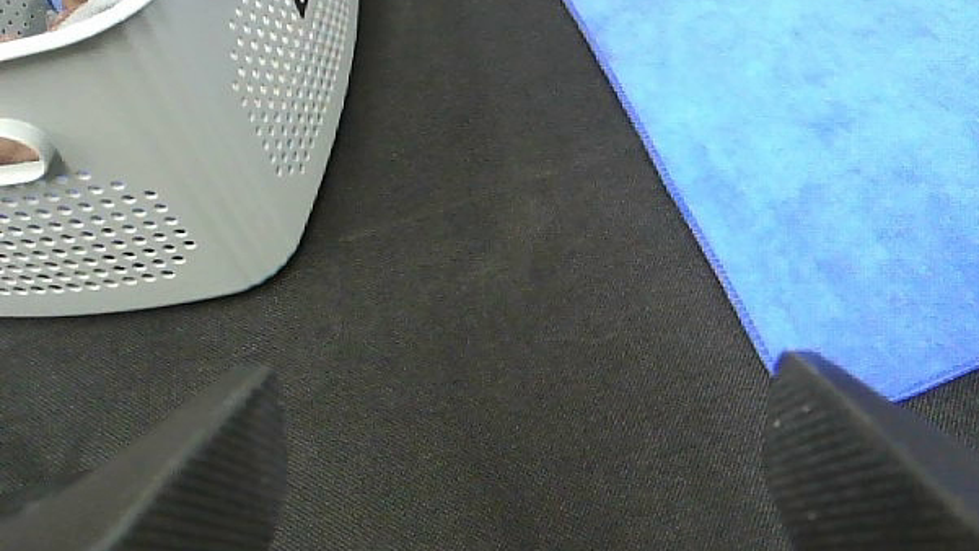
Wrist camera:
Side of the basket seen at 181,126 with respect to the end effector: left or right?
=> That's left.
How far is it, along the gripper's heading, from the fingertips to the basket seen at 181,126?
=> 242 millimeters or so.
